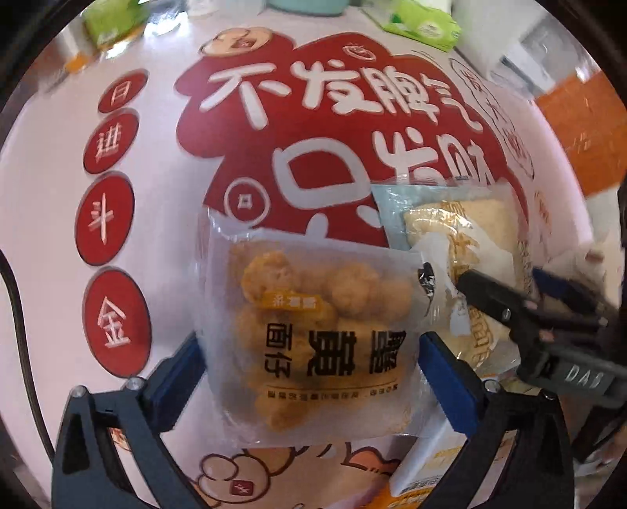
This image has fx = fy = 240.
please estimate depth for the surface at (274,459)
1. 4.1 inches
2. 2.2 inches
1
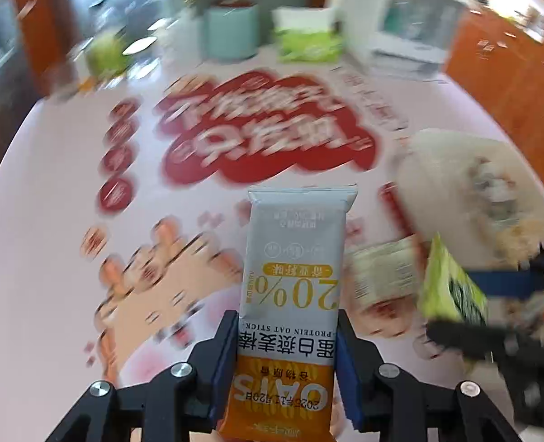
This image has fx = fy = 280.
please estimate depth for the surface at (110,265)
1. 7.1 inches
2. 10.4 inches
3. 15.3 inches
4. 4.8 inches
2
